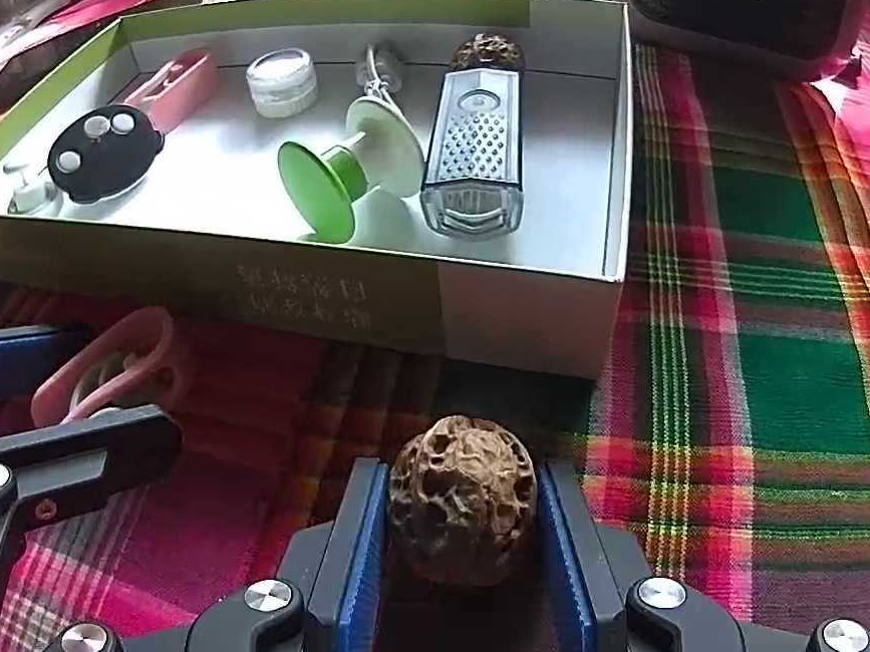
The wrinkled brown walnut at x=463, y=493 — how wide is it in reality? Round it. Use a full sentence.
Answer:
To grasp the wrinkled brown walnut at x=463, y=493, the gripper must open about 3 centimeters.
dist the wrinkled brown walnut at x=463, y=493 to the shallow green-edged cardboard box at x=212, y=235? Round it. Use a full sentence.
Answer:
The estimated distance from the shallow green-edged cardboard box at x=212, y=235 to the wrinkled brown walnut at x=463, y=493 is 8 centimeters.
